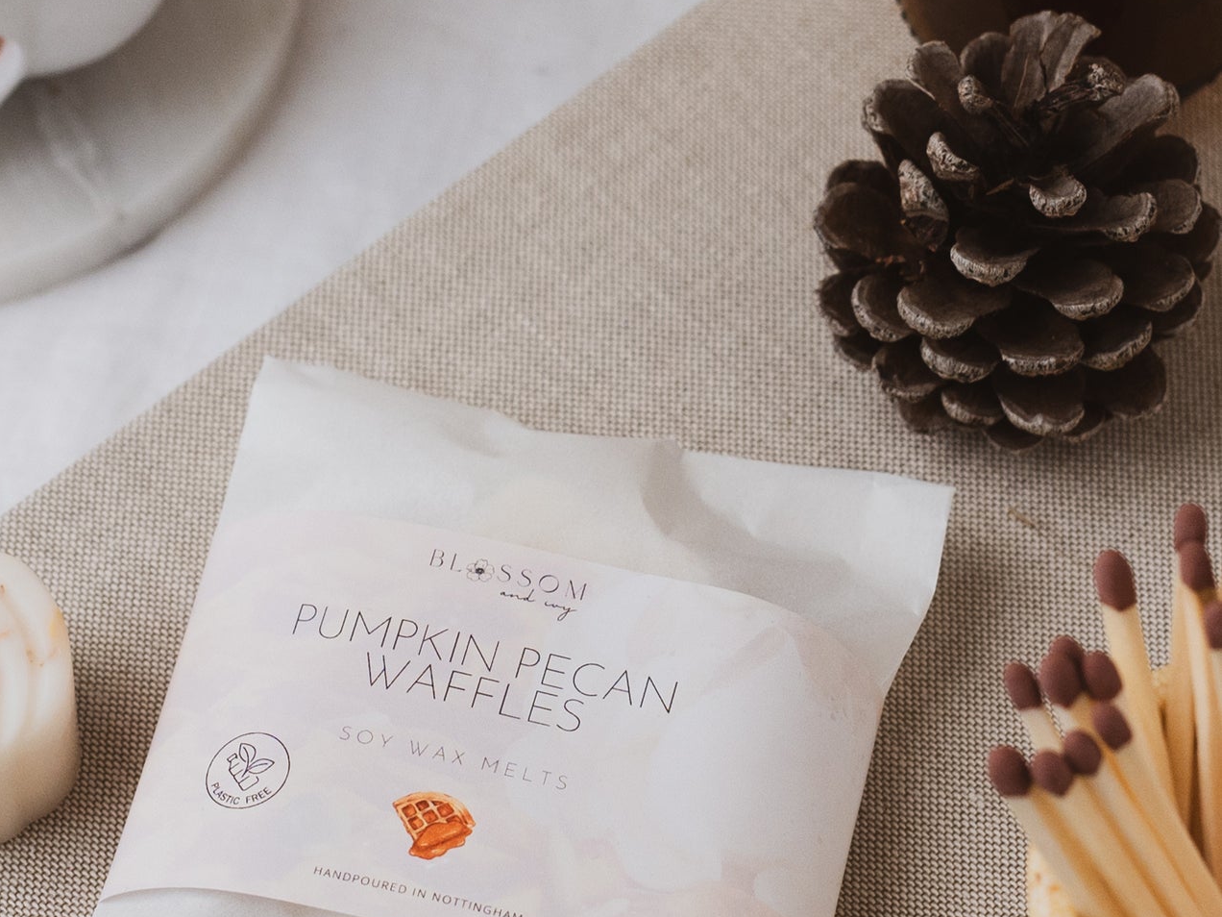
Depth estimate for the matchstick with brown tip at (1108, 843), please. In mm, please. Tell me briefly.
423 mm or so.
So how far away from us is the paper packaging sachet in this picture? In mm, please. Answer in a sentence.
Its depth is about 478 mm.
What's the camera depth reading for pixel (737, 826)? In mm, please. Tell me briefly.
475 mm from the camera.
